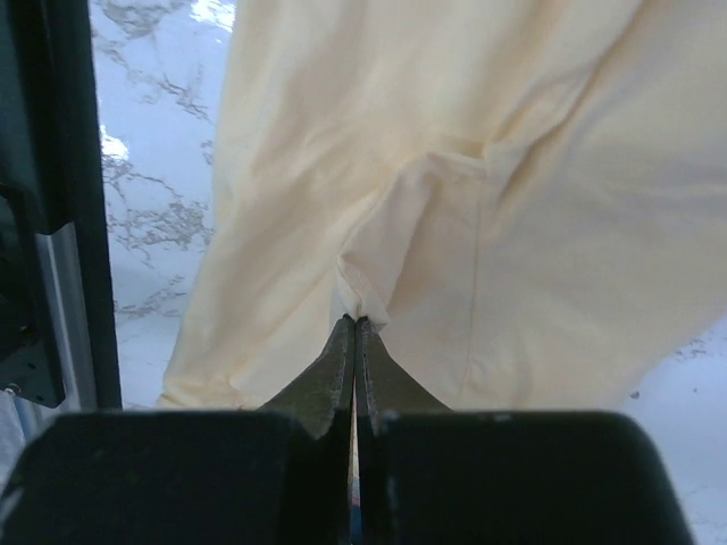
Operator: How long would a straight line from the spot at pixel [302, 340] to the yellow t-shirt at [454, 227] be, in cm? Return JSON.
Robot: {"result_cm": 10.6}
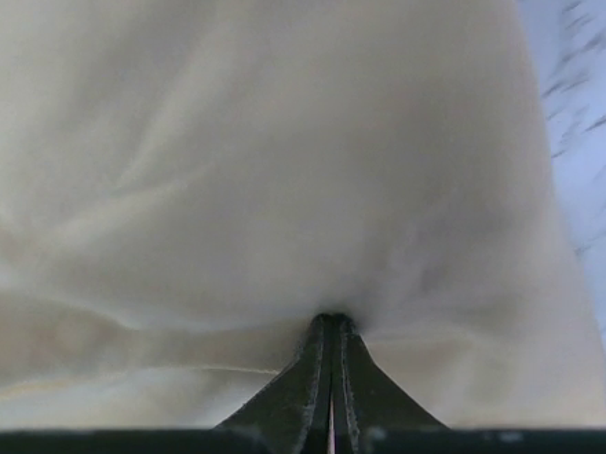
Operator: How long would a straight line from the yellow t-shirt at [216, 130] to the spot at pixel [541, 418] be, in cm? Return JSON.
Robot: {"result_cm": 13.5}
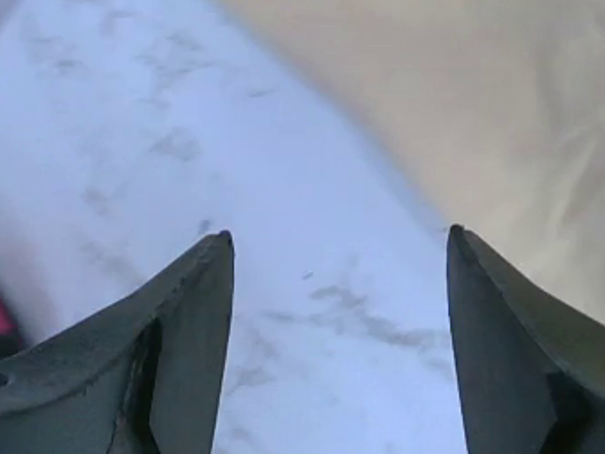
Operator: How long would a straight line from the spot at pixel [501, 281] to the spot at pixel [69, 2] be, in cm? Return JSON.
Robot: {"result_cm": 33.8}
